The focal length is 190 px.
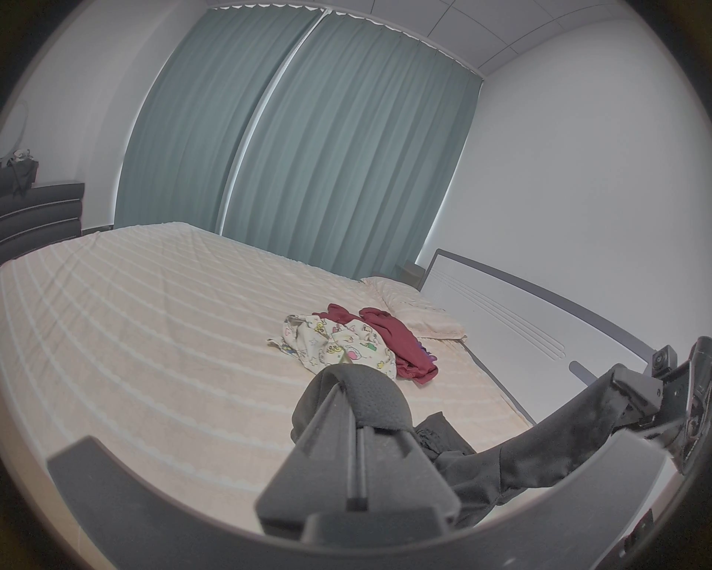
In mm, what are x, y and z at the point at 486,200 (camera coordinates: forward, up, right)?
(1066, 561, 877)

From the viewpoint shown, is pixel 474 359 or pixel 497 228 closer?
pixel 474 359

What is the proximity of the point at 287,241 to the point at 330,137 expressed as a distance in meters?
0.95

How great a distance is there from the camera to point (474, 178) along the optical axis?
4.015 feet

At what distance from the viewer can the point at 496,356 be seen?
2.323 feet

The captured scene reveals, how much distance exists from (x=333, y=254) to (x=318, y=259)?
13.9 centimetres

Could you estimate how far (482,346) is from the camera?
2.638ft

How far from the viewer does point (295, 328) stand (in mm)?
530

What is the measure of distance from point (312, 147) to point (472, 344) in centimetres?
178.0

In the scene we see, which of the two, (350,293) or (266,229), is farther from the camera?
(266,229)

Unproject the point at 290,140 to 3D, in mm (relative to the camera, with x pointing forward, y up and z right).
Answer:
(1294, 1183, -530)

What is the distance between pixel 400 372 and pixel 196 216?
1.99m

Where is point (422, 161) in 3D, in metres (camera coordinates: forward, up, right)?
(1.489, 1.110, 0.602)

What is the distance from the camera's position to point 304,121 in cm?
125.3

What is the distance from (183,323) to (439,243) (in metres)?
1.66

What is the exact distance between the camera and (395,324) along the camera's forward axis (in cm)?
64.8

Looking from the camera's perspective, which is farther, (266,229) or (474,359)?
(266,229)

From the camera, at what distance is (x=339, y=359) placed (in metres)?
0.46

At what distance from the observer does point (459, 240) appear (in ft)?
4.15

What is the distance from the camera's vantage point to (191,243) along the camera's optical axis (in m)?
0.85

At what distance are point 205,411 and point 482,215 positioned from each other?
5.038ft

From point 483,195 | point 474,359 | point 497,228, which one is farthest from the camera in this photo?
point 483,195

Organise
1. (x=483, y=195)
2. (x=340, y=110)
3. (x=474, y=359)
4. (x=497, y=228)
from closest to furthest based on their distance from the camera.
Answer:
(x=474, y=359) < (x=497, y=228) < (x=483, y=195) < (x=340, y=110)
